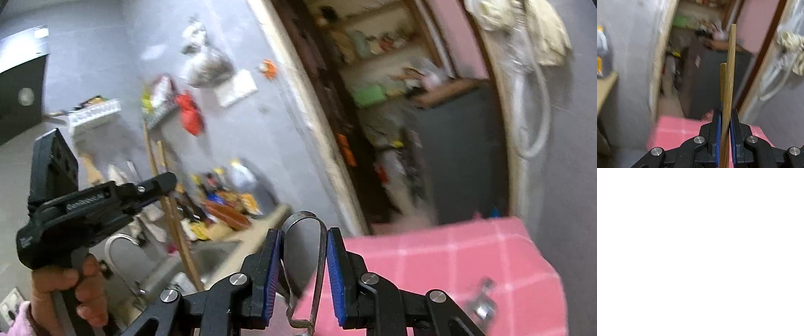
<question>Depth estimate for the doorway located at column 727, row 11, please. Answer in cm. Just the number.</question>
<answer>177.1</answer>
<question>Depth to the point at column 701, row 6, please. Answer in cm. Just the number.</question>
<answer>176.9</answer>
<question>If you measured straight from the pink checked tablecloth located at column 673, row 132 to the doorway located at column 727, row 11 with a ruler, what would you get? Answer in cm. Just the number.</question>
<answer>184.0</answer>
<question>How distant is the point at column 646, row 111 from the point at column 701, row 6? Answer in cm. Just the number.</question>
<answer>160.9</answer>
